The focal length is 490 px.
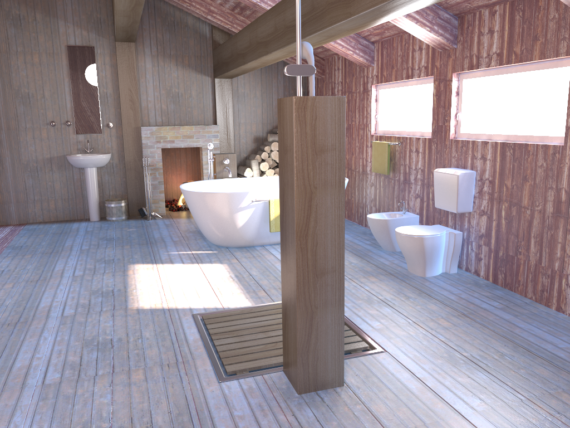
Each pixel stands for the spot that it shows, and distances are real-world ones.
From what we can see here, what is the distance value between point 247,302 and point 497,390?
1.88m

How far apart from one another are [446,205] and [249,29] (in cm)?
279

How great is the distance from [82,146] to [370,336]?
5.44m

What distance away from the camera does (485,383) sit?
2.58 m

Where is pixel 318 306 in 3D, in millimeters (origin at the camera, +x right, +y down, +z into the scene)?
(168, 461, 2455)

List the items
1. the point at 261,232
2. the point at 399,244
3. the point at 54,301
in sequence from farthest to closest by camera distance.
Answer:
1. the point at 261,232
2. the point at 399,244
3. the point at 54,301

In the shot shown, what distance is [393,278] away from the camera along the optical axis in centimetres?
427

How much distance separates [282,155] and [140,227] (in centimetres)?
451

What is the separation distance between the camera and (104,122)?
7.05 meters

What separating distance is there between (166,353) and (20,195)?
5.01 meters

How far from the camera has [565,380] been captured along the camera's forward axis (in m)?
2.60

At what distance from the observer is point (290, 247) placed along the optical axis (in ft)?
8.03

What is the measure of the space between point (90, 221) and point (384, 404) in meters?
5.66

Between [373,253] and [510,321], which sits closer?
[510,321]

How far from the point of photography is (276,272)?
177 inches

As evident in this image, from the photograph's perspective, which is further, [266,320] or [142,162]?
[142,162]

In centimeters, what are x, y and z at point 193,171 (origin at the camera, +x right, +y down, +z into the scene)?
(-161, -74, 874)

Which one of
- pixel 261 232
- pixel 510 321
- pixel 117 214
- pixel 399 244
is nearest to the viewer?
pixel 510 321

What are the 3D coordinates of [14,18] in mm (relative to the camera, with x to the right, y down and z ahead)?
(-3550, -2563, 6484)

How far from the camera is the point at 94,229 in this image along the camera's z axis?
6468 millimetres

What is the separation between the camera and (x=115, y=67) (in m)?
6.97

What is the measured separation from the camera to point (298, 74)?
2.50 meters

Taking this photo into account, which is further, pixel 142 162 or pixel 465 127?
pixel 142 162
